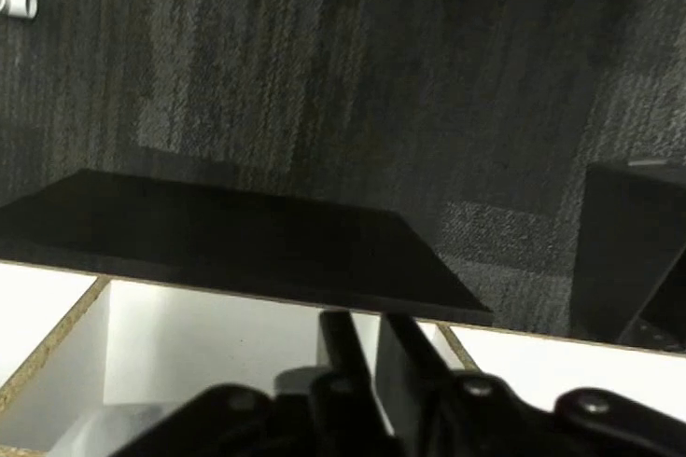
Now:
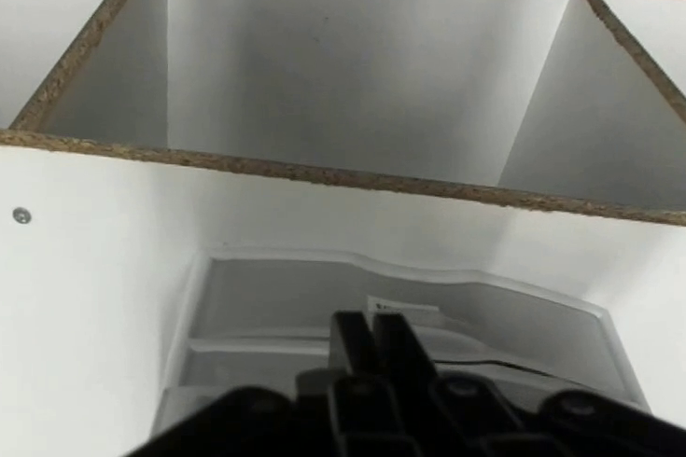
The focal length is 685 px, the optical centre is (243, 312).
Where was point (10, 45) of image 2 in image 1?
out of view
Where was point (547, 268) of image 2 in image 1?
out of view
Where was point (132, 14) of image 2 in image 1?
[76, 340]
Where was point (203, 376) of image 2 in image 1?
out of view
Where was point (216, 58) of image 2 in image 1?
[148, 372]
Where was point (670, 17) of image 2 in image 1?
[513, 351]
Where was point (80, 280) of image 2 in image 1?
out of view
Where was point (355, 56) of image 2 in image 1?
[266, 373]
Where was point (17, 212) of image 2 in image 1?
out of view
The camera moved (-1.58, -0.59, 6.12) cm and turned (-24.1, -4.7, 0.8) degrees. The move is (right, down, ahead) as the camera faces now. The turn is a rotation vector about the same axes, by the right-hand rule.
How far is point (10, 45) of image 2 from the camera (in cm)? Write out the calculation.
In image 1: out of view, so can't triangulate
Depth by eye ~ 55.0 cm
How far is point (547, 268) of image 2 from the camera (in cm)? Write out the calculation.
In image 1: out of view, so can't triangulate
Depth by eye ~ 27.7 cm
